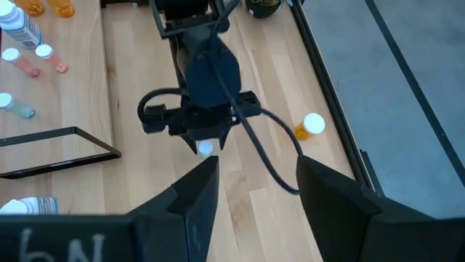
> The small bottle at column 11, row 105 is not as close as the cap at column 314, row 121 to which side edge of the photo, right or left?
right
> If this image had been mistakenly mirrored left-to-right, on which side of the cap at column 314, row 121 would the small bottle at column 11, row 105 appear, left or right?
right
